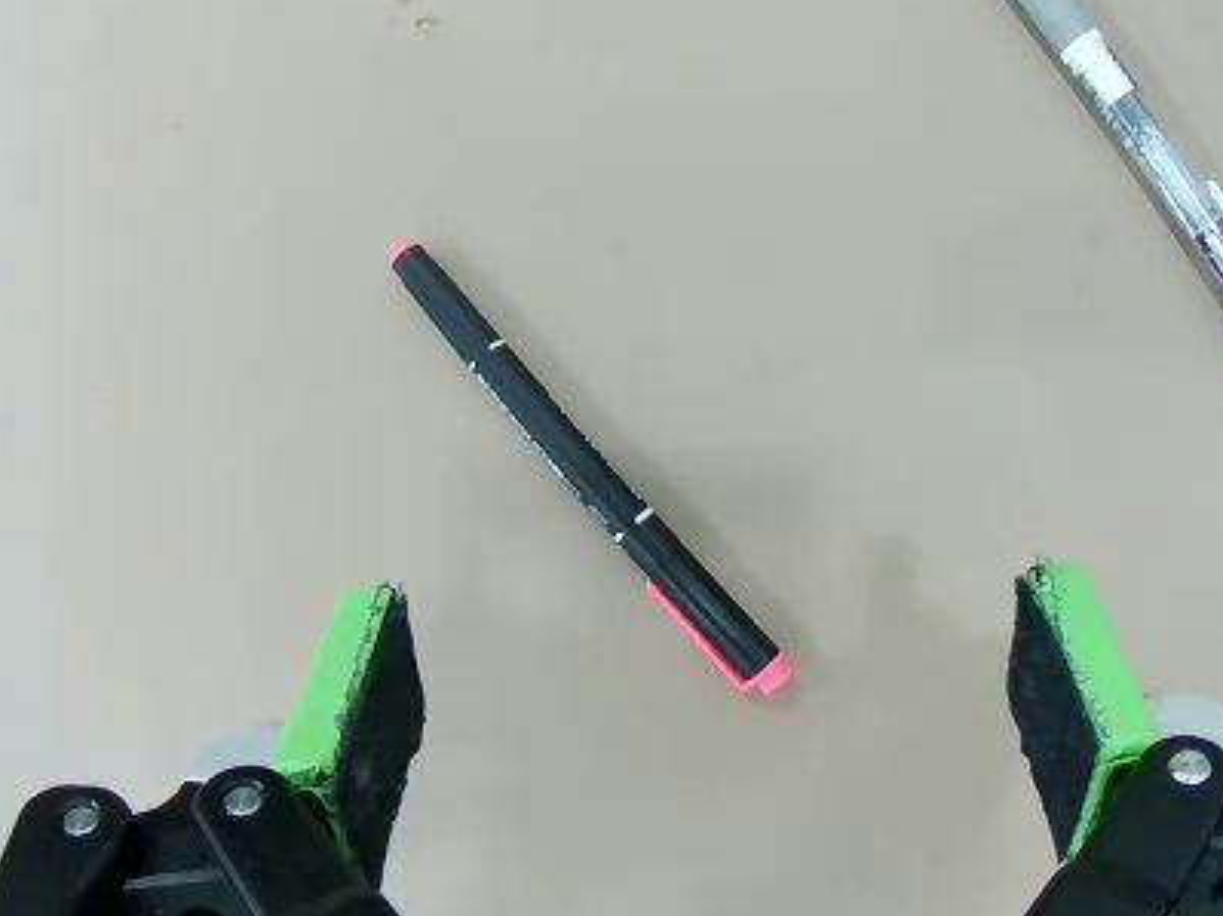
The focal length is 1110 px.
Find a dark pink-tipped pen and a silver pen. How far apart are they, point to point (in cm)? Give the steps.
Dark pink-tipped pen: at (583, 470), depth ≈ 24.2 cm
Silver pen: at (1132, 133), depth ≈ 23.5 cm
Gap across the image ≈ 14.5 cm
Depth gap = 24.2 − 23.5 = 0.7 cm
Straight-line distance = √(gap across the image² + depth gap²) = √(14.5² + 0.7²) = 14.5 cm
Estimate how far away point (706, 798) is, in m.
0.238
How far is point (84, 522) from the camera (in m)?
0.270
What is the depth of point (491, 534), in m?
0.253
